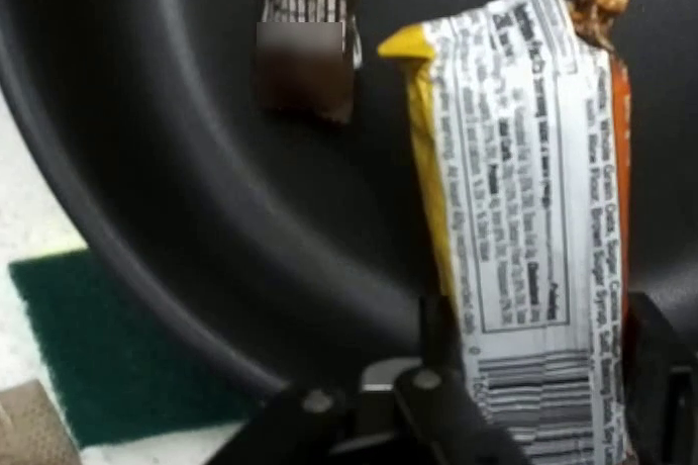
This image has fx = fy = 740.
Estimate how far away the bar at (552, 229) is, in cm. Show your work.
Physical size ~ 4.0 cm
Endpoints: (437, 259), (624, 211)
Apparent size = sqrt((624 - 437)**2 + (259 - 211)**2) = 193 px
Distance from the camera = focal length * physical size / apparent size = 740 * 4.0 / 193 = 15.3 cm
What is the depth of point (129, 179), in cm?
20.7
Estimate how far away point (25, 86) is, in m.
0.18
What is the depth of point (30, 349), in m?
0.27
